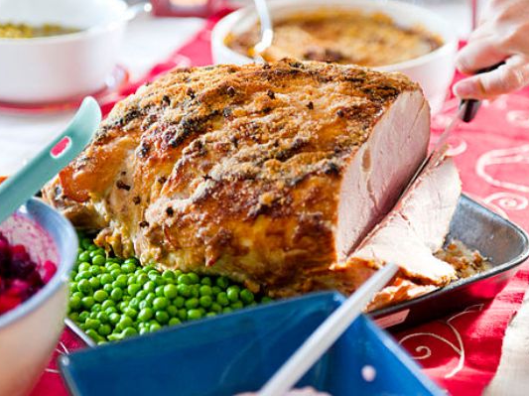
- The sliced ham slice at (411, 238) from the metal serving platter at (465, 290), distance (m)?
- About 0.052 metres
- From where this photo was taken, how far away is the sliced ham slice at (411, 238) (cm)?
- About 92.4 centimetres
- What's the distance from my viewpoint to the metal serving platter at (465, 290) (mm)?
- About 920 millimetres
